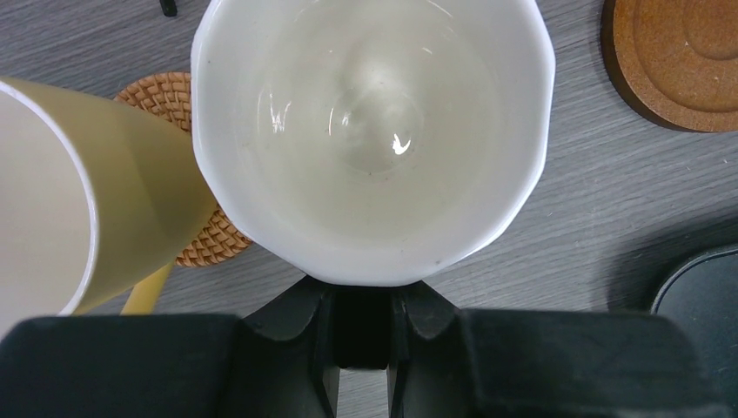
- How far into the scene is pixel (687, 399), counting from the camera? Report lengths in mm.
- Roughly 29 millimeters.
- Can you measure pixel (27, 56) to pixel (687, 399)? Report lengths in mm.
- That's roughly 294 millimeters.
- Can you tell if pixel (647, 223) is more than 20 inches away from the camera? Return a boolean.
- false
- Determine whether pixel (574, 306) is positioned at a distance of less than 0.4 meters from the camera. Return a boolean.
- true
